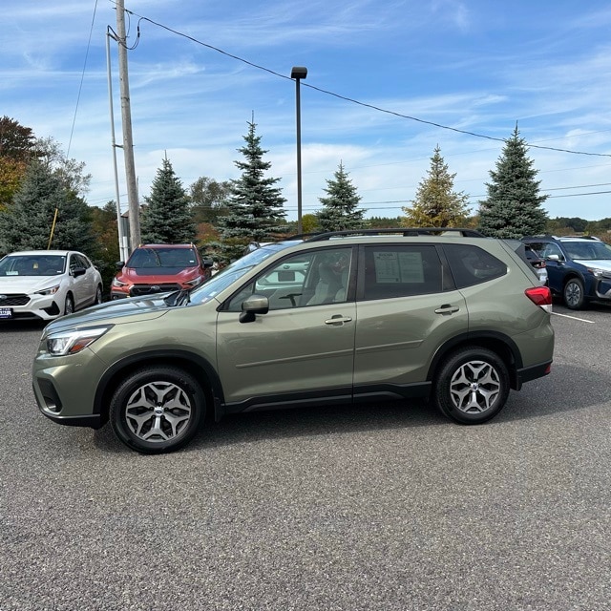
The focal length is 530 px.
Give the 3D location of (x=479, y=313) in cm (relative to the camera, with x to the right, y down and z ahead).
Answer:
(151, 7, 460)

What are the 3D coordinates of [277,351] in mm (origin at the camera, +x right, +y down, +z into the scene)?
(-222, 365, 4188)

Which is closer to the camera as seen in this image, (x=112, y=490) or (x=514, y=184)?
(x=112, y=490)

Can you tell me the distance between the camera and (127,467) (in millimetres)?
3904

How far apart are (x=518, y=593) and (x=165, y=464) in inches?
99.1

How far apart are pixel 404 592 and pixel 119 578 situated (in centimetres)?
138

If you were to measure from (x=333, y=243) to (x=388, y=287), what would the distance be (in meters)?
0.60

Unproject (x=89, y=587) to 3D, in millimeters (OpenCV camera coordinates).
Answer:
(-1032, 1346, 2531)

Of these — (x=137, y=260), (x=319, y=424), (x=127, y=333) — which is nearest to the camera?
(x=127, y=333)

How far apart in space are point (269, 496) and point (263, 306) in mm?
1387

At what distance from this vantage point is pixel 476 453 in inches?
161

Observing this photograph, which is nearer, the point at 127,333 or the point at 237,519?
the point at 237,519

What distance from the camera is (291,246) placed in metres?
4.54

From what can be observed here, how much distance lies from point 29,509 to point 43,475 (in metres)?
0.50

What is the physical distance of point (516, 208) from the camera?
29.4 m

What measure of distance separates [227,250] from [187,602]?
2405 centimetres

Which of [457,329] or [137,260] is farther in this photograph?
[137,260]

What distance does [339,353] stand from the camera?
4324 mm

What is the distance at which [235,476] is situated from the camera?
3732 millimetres

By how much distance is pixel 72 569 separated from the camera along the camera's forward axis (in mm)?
2672

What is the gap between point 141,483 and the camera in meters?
3.64

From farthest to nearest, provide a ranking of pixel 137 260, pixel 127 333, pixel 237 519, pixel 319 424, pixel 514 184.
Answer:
1. pixel 514 184
2. pixel 137 260
3. pixel 319 424
4. pixel 127 333
5. pixel 237 519

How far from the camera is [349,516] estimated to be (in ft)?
10.4
